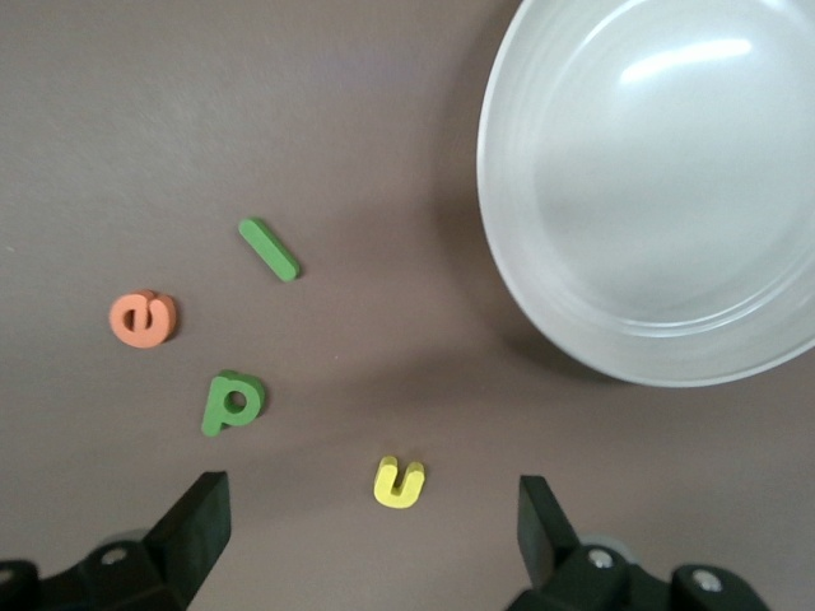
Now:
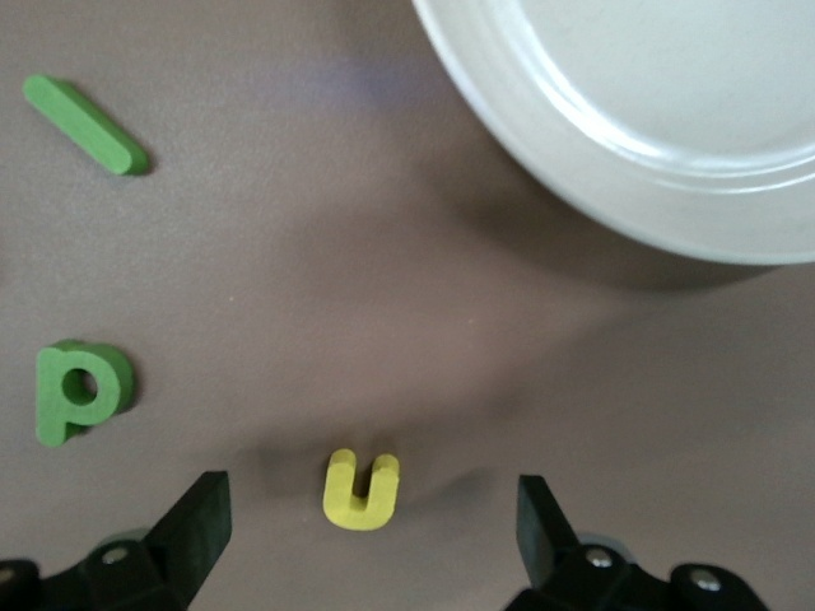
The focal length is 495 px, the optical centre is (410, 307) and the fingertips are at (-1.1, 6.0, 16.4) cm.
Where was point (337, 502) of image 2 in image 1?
[383, 488]
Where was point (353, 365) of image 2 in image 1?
[404, 405]
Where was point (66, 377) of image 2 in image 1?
[228, 395]
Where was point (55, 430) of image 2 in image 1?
[214, 426]
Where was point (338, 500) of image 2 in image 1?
[383, 488]
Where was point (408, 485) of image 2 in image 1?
[428, 482]
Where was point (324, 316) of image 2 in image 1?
[390, 373]
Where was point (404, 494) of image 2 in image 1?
[425, 487]
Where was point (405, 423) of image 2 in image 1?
[431, 443]
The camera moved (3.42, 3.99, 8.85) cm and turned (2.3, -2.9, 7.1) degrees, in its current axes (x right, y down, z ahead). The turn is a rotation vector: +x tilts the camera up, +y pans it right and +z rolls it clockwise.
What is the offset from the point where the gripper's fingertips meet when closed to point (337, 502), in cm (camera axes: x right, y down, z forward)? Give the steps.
Same point in image 1: (383, 488)
Lens distortion: small
Corrected for the turn = (383, 488) rotated by (-2.3, 2.9, -7.1) degrees = (432, 511)
Parallax in x = 432 - 337 = 95 px
Pixels from centre = 432 - 410 = 22 px
Depth = (focal length · move right - pixels from centre · move ahead) / parallax = (495 · 3.42 - 22 · 8.85) / 95 = (1692.9 - 194.7) / 95 = 1498.2 / 95 = 15.8 cm
Right of the camera = (x - centre x) · depth / focal length = (337 - 410) · 15.8 / 495 = -2.3 cm
Down from the camera = (y - centre y) · depth / focal length = (502 - 307) · 15.8 / 495 = 6.2 cm
Offset = (right, down, depth) - fingertips = (-2.3, 6.2, 15.8) - (-1.1, 6.0, 16.4) = (-1.2, 0.2, -0.6) cm
Between the fingers? yes
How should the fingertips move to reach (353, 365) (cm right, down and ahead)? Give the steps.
Same point in image 1: (404, 405)
Lens distortion: small
Corrected for the turn = (404, 405) rotated by (-2.3, 2.9, -7.1) degrees = (443, 424)
Parallax in x = 443 - 353 = 90 px
Pixels from centre = 443 - 410 = 33 px
Depth = (focal length · move right - pixels from centre · move ahead) / parallax = (495 · 3.42 - 33 · 8.85) / 90 = (1692.9 - 292.05) / 90 = 1400.85 / 90 = 15.6 cm
Right of the camera = (x - centre x) · depth / focal length = (353 - 410) · 15.6 / 495 = -1.8 cm
Down from the camera = (y - centre y) · depth / focal length = (365 - 307) · 15.6 / 495 = 1.8 cm
Offset = (right, down, depth) - fingertips = (-1.8, 1.8, 15.6) - (-1.1, 6.0, 16.4) = (-0.7, -4.2, -0.8) cm
Between the fingers? no
